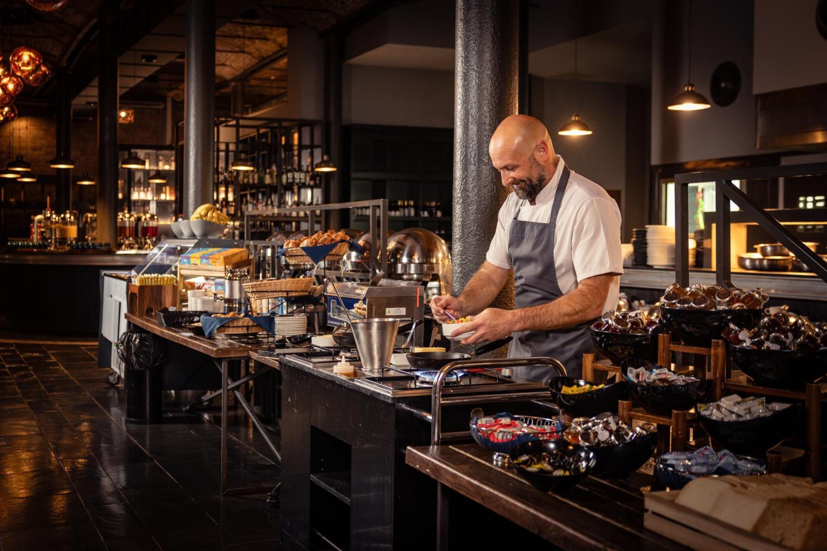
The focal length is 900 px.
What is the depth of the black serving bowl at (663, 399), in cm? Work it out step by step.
Endpoints: (629, 390), (709, 389)
True size ≈ 18.1 cm
Size in pixels = √((709 - 629)² + (390 - 389)²) = 80 px
Distance = focal length · true size / size in pixels = 900 · 18.1 / 80 = 203.6 cm
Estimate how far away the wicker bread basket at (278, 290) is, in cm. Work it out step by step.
Endpoints: (244, 290), (314, 285)
True size ≈ 35.3 cm
Size in pixels = √((314 - 244)² + (290 - 285)²) = 70 px
Distance = focal length · true size / size in pixels = 900 · 35.3 / 70 = 453.9 cm
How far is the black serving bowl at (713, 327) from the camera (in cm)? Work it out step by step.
Endpoints: (660, 315), (761, 318)
True size ≈ 24.4 cm
Size in pixels = √((761 - 660)² + (318 - 315)²) = 101 px
Distance = focal length · true size / size in pixels = 900 · 24.4 / 101 = 217.4 cm
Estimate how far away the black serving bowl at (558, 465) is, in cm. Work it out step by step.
Endpoints: (510, 462), (595, 462)
True size ≈ 18.2 cm
Size in pixels = 595 - 510 = 85 px
Distance = focal length · true size / size in pixels = 900 · 18.2 / 85 = 192.7 cm
